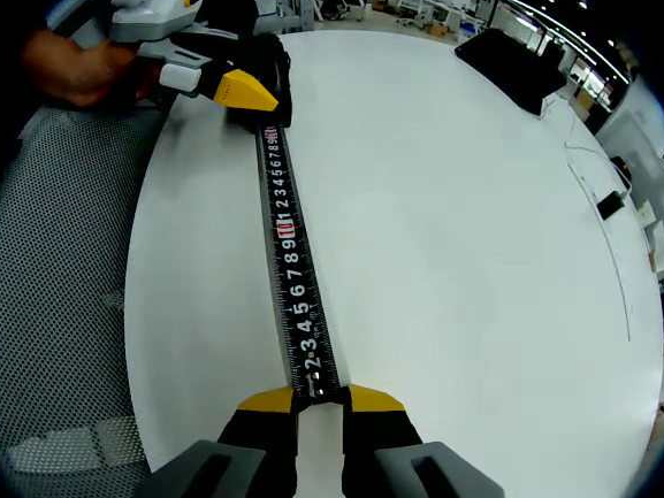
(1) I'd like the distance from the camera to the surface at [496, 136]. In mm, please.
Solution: 225
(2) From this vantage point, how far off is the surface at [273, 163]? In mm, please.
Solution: 166
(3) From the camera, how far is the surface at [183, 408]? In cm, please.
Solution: 11.1
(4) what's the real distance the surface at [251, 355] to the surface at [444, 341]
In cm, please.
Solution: 12.1
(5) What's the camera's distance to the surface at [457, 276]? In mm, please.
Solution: 153
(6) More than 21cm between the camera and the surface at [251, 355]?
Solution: nope
